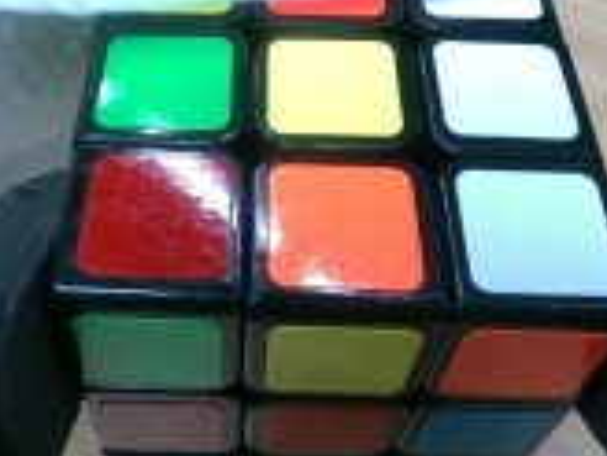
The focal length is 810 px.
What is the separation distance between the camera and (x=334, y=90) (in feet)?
0.263

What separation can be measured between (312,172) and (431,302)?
0.016m

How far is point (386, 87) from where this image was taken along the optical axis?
3.20 inches

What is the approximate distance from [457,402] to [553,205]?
0.022m

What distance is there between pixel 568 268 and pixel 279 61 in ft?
0.113

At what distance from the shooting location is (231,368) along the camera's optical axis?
0.243ft

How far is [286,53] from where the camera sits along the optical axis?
3.25 inches

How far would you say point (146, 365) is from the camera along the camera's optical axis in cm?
7.3

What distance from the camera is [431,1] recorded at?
3.47 inches

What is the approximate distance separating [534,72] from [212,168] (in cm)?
3.5

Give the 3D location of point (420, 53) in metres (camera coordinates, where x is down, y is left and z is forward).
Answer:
(-0.018, -0.012, 0.084)

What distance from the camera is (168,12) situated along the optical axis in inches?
3.60

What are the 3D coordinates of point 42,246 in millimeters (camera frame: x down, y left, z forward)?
(2, 22, 67)

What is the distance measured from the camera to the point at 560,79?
0.275 feet

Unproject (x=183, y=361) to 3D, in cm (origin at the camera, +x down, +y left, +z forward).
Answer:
(1.2, 1.1, 7.3)

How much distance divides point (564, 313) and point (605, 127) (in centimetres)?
22.7

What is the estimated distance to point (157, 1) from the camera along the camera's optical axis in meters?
0.095

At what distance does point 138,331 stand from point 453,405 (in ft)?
0.109
